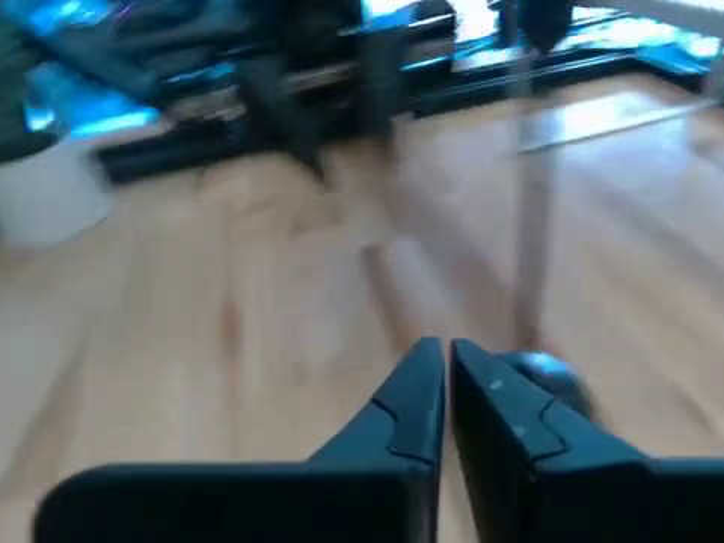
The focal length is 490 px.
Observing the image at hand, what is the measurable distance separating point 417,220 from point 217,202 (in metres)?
0.20

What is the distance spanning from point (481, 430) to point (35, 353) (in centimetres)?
35.8

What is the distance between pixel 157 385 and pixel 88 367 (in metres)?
0.06

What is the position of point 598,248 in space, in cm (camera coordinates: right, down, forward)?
(16.6, -1.6, 33.0)

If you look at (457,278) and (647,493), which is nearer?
(647,493)

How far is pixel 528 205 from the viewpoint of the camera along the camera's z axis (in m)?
0.39

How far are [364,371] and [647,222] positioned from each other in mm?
238

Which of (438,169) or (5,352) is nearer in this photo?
(5,352)

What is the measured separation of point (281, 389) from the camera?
11.12 inches

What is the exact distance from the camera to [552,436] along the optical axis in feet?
0.20

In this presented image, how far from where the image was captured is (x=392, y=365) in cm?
28.1

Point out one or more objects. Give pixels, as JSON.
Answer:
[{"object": "holder", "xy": [560, 377]}]

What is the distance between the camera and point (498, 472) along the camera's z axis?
0.224 feet

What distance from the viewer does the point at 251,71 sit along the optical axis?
0.894 ft

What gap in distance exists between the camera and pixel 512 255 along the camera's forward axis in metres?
0.34

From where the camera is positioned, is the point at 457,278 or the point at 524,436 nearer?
the point at 524,436

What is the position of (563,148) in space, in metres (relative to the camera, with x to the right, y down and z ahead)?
(0.192, -0.117, 0.450)

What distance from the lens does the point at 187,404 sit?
11.26 inches
